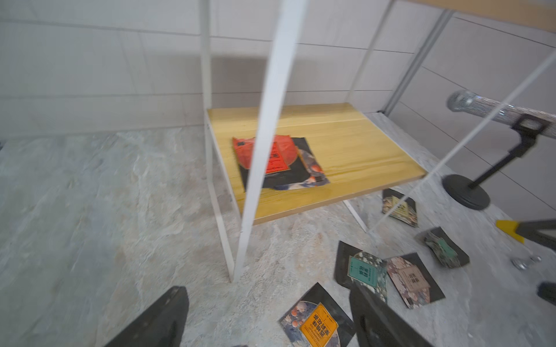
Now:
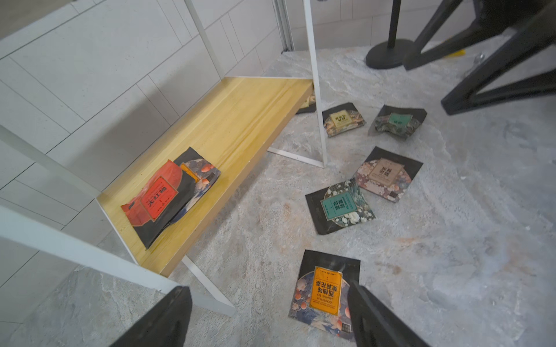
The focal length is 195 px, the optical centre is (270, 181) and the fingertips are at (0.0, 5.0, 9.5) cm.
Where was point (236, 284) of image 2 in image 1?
[247, 261]
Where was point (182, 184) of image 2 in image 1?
[293, 165]
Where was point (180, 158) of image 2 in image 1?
[293, 140]
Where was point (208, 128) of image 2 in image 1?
[323, 134]
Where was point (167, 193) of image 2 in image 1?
[278, 162]
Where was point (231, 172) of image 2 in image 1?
[335, 189]
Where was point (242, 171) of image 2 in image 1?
[344, 195]
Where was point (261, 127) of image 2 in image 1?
[371, 173]
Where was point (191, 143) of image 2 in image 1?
[305, 135]
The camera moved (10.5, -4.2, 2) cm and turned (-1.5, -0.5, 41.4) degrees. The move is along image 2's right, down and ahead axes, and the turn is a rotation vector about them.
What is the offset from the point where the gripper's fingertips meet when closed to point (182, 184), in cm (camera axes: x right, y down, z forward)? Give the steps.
Same point in image 1: (293, 165)
Lens distortion: small
With the camera's turn undone = (293, 165) rotated by (1.5, 0.5, -41.4) degrees = (276, 148)
Disparity in x = 276 - 182 = 94 px
Pixels from centre = 276 - 270 = 6 px
Depth = (focal length * move right - pixels from centre * move ahead) / disparity = (195 * 10.5 - 6 * 2) / 94 = (2047.5 - 12) / 94 = 2035.5 / 94 = 21.7 cm
Right of the camera ≈ -9.9 cm
Down from the camera ≈ 0.2 cm
Offset = (right, down, depth) - fingertips = (-9.9, 0.2, 21.7) - (0.0, 5.0, 9.5) = (-9.9, -4.8, 12.2) cm
Would the fingertips close on that exact spot? no
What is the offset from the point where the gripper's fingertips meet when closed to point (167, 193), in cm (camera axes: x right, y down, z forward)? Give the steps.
Same point in image 1: (278, 162)
Lens distortion: small
With the camera's turn undone = (278, 162) rotated by (1.5, 0.5, -41.4) degrees = (263, 156)
Disparity in x = 263 - 167 = 96 px
Pixels from centre = 263 - 270 = -7 px
Depth = (focal length * move right - pixels from centre * move ahead) / disparity = (195 * 10.5 - (-7) * 2) / 96 = (2047.5 - (-14)) / 96 = 2061.5 / 96 = 21.5 cm
Right of the camera = (x - centre x) * depth / focal length = (167 - 270) * 21.5 / 195 = -11.4 cm
Down from the camera = (y - centre y) * depth / focal length = (193 - 181) * 21.5 / 195 = 1.3 cm
Offset = (right, down, depth) - fingertips = (-11.4, 1.3, 21.5) - (0.0, 5.0, 9.5) = (-11.4, -3.7, 12.0) cm
Would the fingertips close on that exact spot? no
